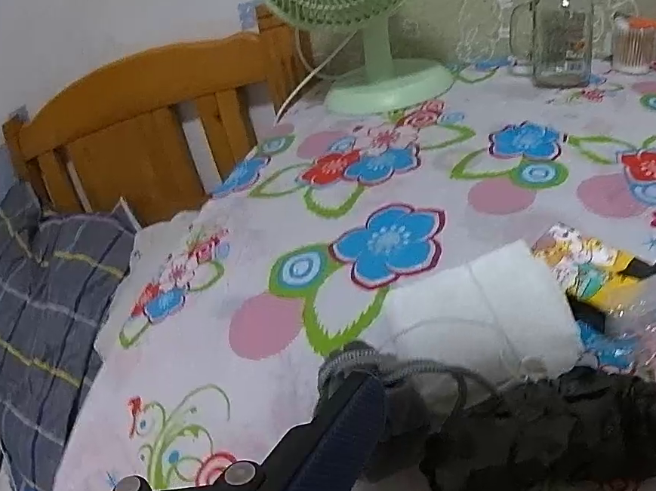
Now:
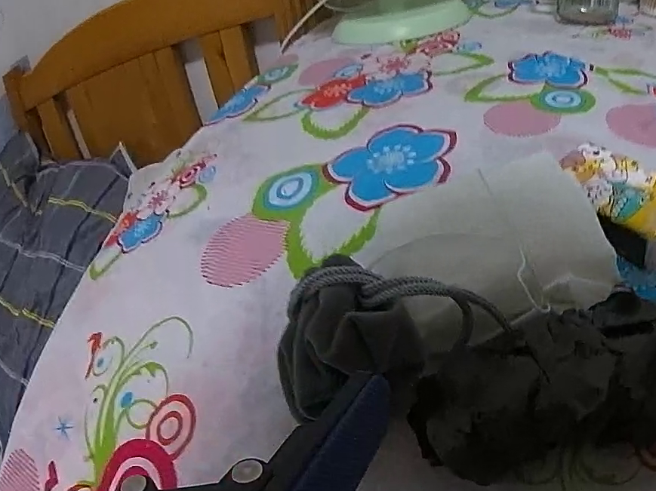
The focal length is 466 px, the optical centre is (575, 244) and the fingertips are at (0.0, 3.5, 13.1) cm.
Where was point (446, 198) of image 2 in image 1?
[439, 287]
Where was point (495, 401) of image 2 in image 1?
[485, 453]
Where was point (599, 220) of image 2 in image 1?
[566, 299]
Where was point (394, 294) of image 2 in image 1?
[405, 373]
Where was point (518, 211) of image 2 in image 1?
[499, 298]
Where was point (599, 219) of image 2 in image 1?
[567, 298]
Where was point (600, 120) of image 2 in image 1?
[572, 193]
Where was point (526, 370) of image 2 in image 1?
[508, 429]
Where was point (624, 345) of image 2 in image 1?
[582, 409]
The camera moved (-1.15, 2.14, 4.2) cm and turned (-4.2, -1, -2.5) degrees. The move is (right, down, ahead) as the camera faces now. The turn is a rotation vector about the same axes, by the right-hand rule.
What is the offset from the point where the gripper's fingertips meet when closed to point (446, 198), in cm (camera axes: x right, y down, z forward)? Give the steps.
Match in image 1: (439, 287)
Lens distortion: small
With the camera's turn undone = (439, 287) rotated by (4.2, 1, 2.5) degrees = (447, 247)
Parallax in y = 247 - 198 = 49 px
Pixels from centre = 247 - 244 = 3 px
Depth = (focal length * move down - pixels from centre * move ahead) / parallax = (466 * 2.14 - 3 * 4.2) / 49 = (997.24 - 12.6) / 49 = 984.64 / 49 = 20.1 cm
Right of the camera = (x - centre x) * depth / focal length = (446 - 575) * 20.1 / 466 = -5.6 cm
Down from the camera = (y - centre y) * depth / focal length = (198 - 244) * 20.1 / 466 = -2.0 cm
From the fingertips = (right, down, depth) - fingertips = (-5.6, -2.0, 20.1) - (0.0, 3.5, 13.1) = (-5.6, -5.5, 7.0) cm
Would closing now pinch that exact spot? no
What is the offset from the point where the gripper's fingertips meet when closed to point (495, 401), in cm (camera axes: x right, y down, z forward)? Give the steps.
Match in image 1: (485, 453)
Lens distortion: too large to triangulate
Estimated depth: about 12.4 cm
Right of the camera: about -2.2 cm
Down from the camera: about 4.4 cm
From the fingertips = (right, down, depth) - fingertips = (-2.2, 4.4, 12.4) - (0.0, 3.5, 13.1) = (-2.2, 0.9, -0.7) cm
Would closing now pinch that exact spot? maybe
